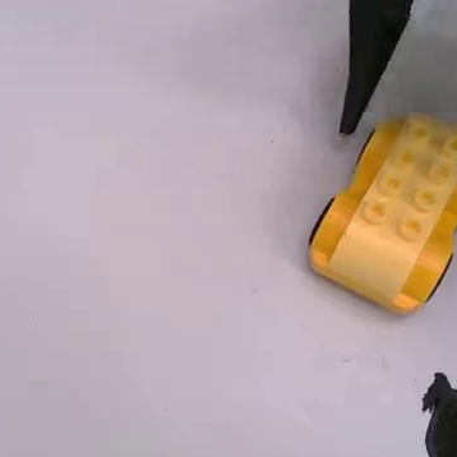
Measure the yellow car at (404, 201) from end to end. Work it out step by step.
Physical span: about 8.9 cm
Edges: (357, 291), (446, 123)
Span in pixels = sqrt((446 - 357)^2 + (291 - 123)^2) = 190 px
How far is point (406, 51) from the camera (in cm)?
30.2
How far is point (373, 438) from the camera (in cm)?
21.5
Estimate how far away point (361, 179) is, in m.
0.241
